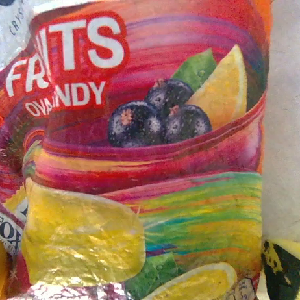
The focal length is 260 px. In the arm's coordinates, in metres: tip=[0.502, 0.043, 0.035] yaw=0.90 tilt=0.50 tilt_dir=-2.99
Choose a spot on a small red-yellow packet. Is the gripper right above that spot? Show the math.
Small red-yellow packet: at (139, 163)
Where the gripper would land: (133, 252)
Offset right in the image ≈ 0.010 m
Offset up in the image ≈ 0.036 m
Image right, in the arm's axes = (cos(yaw), sin(yaw)) = (cos(0.90), sin(0.90)) = (0.622, 0.783)
Image up, in the arm's axes = (-sin(yaw), cos(yaw)) = (-0.783, 0.622)
Move = offset right × image right + offset up × image up = 0.010 × (0.622, 0.783) + 0.036 × (-0.783, 0.622) = (-0.022, 0.030) m
Goal = tip + move = (0.502, 0.043) + (-0.022, 0.030) = (0.480, 0.073) m
Distance to move = √((-0.022)² + 0.030²) = 0.037 m
Lined up (within 0.02 m)? 0.037 ≥ 0.02, so no
